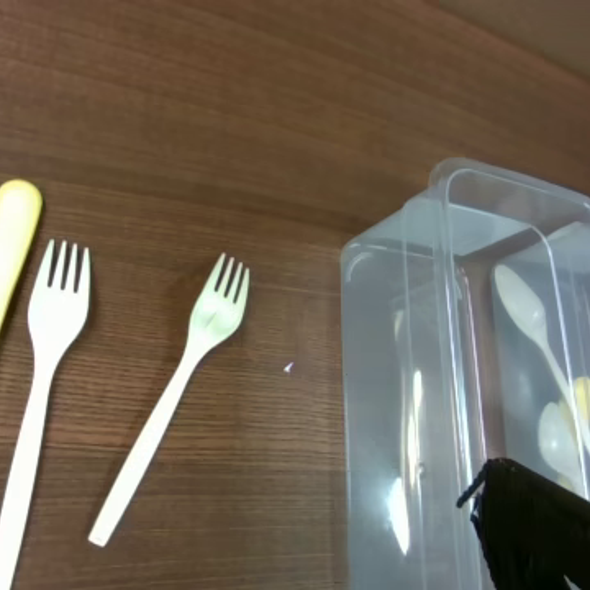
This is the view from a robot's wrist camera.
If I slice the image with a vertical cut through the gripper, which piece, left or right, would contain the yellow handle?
left
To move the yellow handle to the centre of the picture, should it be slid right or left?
right
